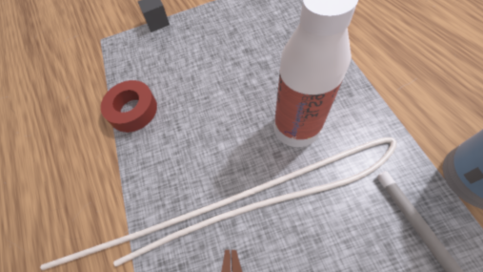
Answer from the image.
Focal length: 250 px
> which way in the cam pic up or down so the jaws face the block at pixel column 153, row 12
up
> how much left or right till im lined up with the block at pixel column 153, row 12
[inches] Number only. Use signs: + is right.
-3.9
> Tell me the gap between the fingertips and the bottle at pixel column 313, row 67. [inches] Number only.
5.4
> State the gripper-frame displacement from the fingertips to the roll of tape at pixel column 122, row 98. [inches] Number only. Count right and down and forward as positive.
[-5.0, -3.7, +6.5]
> I wonder which is closer to the gripper fingertips, pixel column 448, row 128 or the pen at pixel column 435, row 246.
pen at pixel column 435, row 246
> What's the camera depth reading for the block at pixel column 153, row 12? [inches] Number only.
13.6
